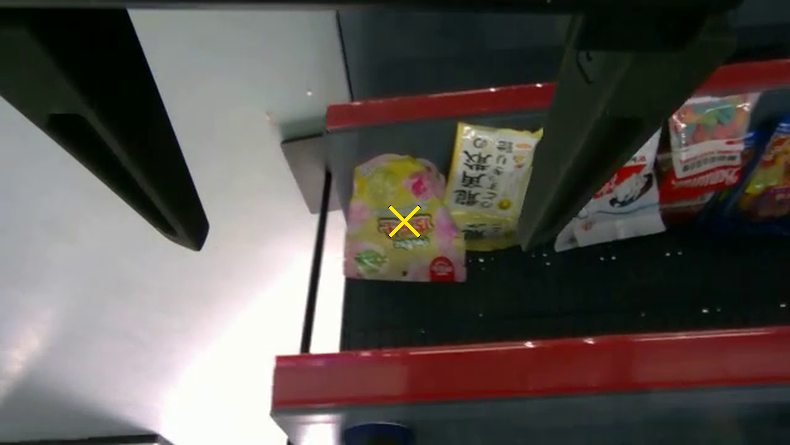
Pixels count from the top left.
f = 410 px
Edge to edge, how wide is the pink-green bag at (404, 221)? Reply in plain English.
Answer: In reality, the pink-green bag at (404, 221) is 151 mm wide.
